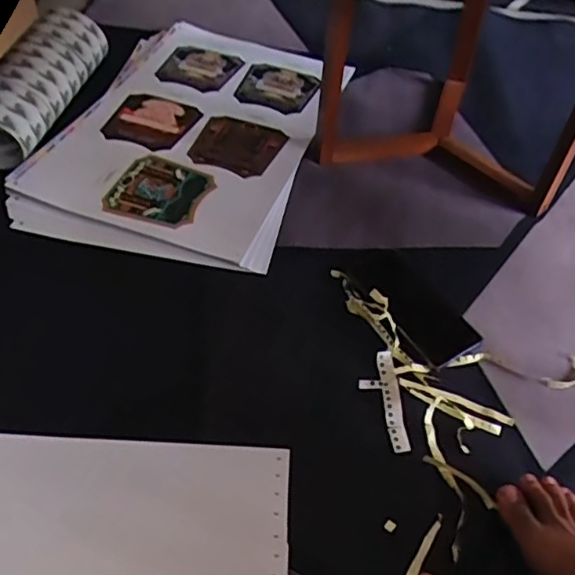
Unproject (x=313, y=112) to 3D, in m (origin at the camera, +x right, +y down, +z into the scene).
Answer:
(0.044, -0.295, 1.033)

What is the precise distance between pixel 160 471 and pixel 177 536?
64mm

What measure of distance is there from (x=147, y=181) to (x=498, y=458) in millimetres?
582

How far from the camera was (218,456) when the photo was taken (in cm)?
59.7

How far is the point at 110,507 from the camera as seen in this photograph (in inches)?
21.71

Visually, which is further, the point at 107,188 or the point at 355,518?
the point at 107,188

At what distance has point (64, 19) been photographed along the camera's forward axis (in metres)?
1.076

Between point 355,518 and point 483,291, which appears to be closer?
point 355,518

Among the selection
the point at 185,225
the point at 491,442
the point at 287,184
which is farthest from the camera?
the point at 287,184

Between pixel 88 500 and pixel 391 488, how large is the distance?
0.279 metres

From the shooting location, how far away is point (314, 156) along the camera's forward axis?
0.965 metres

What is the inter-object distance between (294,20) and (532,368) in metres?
1.065

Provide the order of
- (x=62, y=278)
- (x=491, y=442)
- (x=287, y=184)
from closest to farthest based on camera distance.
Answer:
(x=491, y=442) < (x=62, y=278) < (x=287, y=184)

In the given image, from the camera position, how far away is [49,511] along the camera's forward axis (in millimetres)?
542

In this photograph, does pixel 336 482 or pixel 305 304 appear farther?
pixel 305 304

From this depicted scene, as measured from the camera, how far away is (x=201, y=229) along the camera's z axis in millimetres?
806

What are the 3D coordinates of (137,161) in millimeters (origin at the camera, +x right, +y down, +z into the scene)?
(-220, -184, 905)

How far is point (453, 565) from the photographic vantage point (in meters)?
0.541

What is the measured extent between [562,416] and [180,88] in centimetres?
79.9

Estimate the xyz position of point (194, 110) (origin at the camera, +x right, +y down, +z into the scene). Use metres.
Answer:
(-0.158, -0.299, 1.039)

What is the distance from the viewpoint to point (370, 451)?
603 mm

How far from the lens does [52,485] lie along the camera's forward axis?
21.81 inches

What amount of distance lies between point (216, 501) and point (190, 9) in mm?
1274
